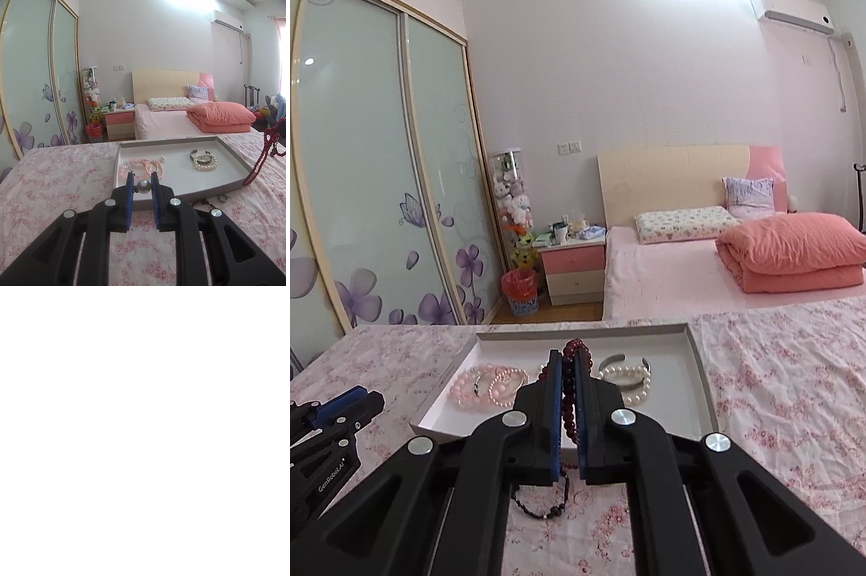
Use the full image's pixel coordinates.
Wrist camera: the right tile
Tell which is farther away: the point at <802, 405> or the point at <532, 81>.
The more distant is the point at <532, 81>.
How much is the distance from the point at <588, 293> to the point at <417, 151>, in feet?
Approximately 4.8 feet.
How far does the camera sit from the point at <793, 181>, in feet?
Depth: 6.4 feet.
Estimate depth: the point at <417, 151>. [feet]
4.5 feet or so.
